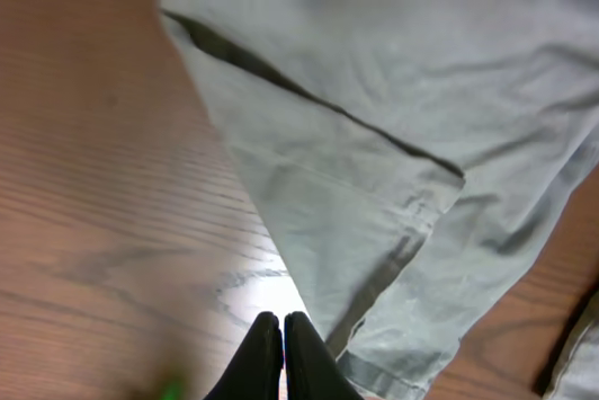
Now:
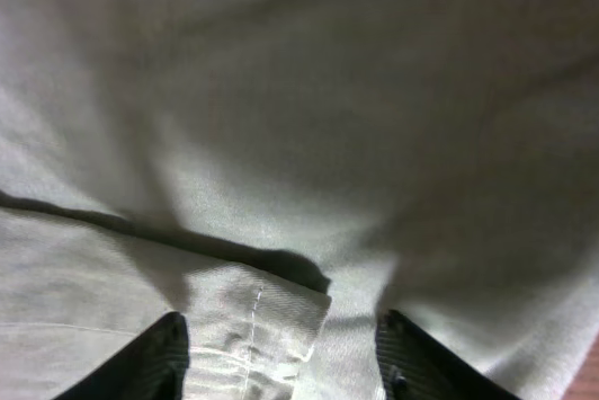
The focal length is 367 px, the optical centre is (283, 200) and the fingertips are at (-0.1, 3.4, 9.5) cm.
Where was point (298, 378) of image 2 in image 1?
[433, 227]
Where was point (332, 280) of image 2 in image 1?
[466, 174]
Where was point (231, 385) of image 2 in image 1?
[390, 236]
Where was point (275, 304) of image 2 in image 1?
[441, 182]
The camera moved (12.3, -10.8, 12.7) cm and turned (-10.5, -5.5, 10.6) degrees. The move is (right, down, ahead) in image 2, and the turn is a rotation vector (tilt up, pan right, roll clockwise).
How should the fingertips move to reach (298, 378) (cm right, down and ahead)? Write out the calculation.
Same point in image 1: (433, 227)
Lens distortion: small
With the camera's turn undone = (433, 227) rotated by (10.5, 5.5, -10.6) degrees = (474, 126)
Parallax in y = 126 - 378 = -252 px
Pixels from centre = 126 - 200 = -74 px
Depth = (focal length · move down - pixels from centre · move ahead) / parallax = (367 · (-10.8) - (-74) · 12.7) / (-252) = (-3963.6 - (-939.8)) / (-252) = -3023.8 / (-252) = 12.0 cm
Right of the camera = (x - centre x) · depth / focal length = (298 - 283) · 12.0 / 367 = 0.5 cm
Down from the camera = (y - centre y) · depth / focal length = (378 - 200) · 12.0 / 367 = 5.8 cm
From the fingertips = (right, down, depth) - fingertips = (0.5, 5.8, 12.0) - (-0.1, 3.4, 9.5) = (0.6, 2.4, 2.5) cm
Between the fingers? no
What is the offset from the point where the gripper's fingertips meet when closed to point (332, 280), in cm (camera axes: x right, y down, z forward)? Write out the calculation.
Same point in image 1: (466, 174)
Lens distortion: small
With the camera's turn undone = (466, 174) rotated by (10.5, 5.5, -10.6) degrees = (505, 61)
Parallax in y = 61 - 280 = -219 px
Pixels from centre = 61 - 200 = -139 px
Depth = (focal length · move down - pixels from centre · move ahead) / parallax = (367 · (-10.8) - (-139) · 12.7) / (-219) = (-3963.6 - (-1765.3)) / (-219) = -2198.3 / (-219) = 10.0 cm
Right of the camera = (x - centre x) · depth / focal length = (332 - 283) · 10.0 / 367 = 1.3 cm
Down from the camera = (y - centre y) · depth / focal length = (280 - 200) · 10.0 / 367 = 2.2 cm
From the fingertips = (right, down, depth) - fingertips = (1.3, 2.2, 10.0) - (-0.1, 3.4, 9.5) = (1.4, -1.2, 0.5) cm
Between the fingers? maybe
